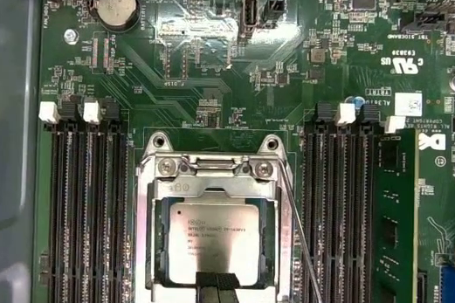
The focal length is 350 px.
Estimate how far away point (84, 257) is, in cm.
17.1
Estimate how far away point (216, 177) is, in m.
0.165
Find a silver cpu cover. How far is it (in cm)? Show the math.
Pixel: (214, 210)
Edge pixels: (136, 226), (292, 228)
Size in pixels = √((292 - 136)² + (228 - 226)²) = 156 px
Actual size ≈ 7.6 cm
Depth = focal length × actual size / size in pixels = 350 × 7.6 / 156 = 17.1 cm
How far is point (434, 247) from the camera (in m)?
0.167
